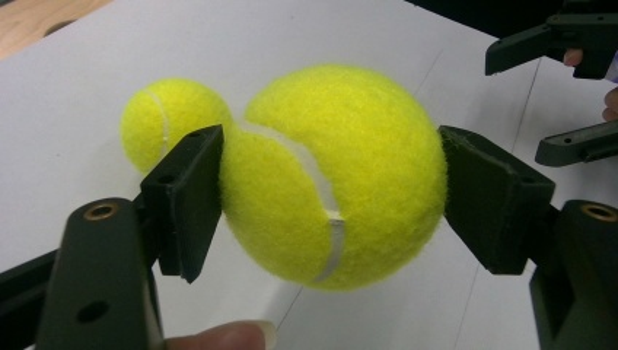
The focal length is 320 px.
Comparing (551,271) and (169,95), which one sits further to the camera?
(169,95)

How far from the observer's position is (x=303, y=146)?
0.207 feet

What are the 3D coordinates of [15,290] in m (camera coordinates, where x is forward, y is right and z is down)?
(0.063, -0.059, 0.023)

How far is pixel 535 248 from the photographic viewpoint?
0.074 m

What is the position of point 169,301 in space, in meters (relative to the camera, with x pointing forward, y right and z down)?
(0.177, -0.078, 0.071)

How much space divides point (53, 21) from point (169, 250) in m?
0.376

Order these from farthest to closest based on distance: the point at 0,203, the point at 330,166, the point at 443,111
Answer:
the point at 443,111
the point at 0,203
the point at 330,166

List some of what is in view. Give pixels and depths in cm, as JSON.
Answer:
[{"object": "held ball", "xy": [335, 175], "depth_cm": 6.2}]

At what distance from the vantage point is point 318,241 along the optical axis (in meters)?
0.065

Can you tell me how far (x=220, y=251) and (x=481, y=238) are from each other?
6.05 inches

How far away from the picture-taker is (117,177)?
0.698 feet

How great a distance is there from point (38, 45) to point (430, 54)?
0.359 meters

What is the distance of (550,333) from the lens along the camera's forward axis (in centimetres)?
6.2

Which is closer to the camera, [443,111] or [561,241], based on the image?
[561,241]

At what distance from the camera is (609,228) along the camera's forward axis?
0.063 metres

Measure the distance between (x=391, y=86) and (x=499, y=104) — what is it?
275mm

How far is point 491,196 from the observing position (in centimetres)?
7.8

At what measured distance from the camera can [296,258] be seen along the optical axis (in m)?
0.068
